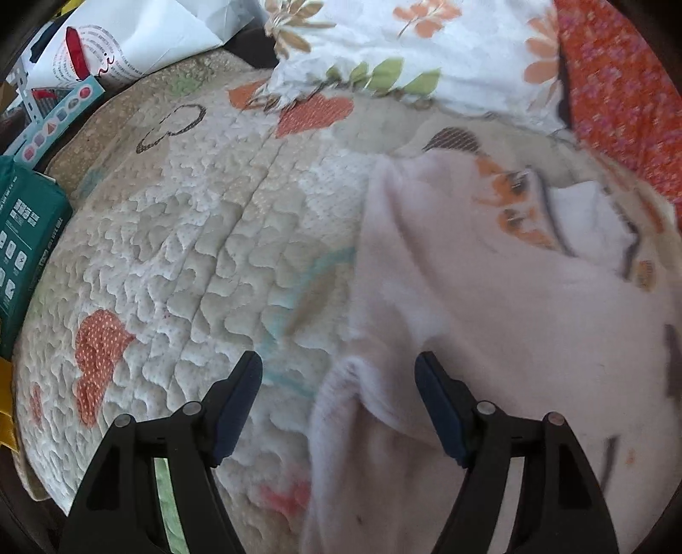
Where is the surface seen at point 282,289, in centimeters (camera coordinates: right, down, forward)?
(-3.4, 0.3, 15.7)

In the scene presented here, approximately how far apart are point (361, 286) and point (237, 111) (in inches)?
10.80

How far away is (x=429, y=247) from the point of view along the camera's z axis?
0.152 meters

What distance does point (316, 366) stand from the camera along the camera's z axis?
134 millimetres

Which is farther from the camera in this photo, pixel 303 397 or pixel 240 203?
pixel 240 203

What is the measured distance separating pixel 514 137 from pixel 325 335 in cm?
29.9

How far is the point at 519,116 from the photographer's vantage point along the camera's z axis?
22.4 centimetres

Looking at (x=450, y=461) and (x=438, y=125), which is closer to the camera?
(x=450, y=461)

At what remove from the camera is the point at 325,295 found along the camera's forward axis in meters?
0.155

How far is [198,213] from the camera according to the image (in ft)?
0.593

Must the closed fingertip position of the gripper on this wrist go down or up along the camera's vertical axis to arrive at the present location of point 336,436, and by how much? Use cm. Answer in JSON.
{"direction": "down", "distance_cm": 3.3}

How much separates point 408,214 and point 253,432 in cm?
16.0

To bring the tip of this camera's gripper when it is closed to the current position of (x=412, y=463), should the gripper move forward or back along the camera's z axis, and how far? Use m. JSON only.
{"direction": "back", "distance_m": 0.032}

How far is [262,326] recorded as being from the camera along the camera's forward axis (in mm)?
146

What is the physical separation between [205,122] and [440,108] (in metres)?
0.284

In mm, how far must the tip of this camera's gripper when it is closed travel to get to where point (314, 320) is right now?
26

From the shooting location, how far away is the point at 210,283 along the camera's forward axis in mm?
157

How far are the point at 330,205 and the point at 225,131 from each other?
172mm

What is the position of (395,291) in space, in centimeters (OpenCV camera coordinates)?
(3.1, 0.4, 13.9)

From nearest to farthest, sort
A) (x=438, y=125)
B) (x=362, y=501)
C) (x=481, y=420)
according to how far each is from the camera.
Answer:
(x=481, y=420) → (x=362, y=501) → (x=438, y=125)

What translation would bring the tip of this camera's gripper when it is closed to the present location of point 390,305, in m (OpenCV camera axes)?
(0.028, -0.024, 0.005)

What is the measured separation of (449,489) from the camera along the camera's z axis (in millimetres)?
89

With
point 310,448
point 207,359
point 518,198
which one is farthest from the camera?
point 518,198

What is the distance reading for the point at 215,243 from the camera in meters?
0.169

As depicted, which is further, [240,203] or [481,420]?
[240,203]

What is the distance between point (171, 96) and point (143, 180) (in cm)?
26.2

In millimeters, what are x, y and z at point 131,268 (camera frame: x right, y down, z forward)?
(-165, -13, 161)
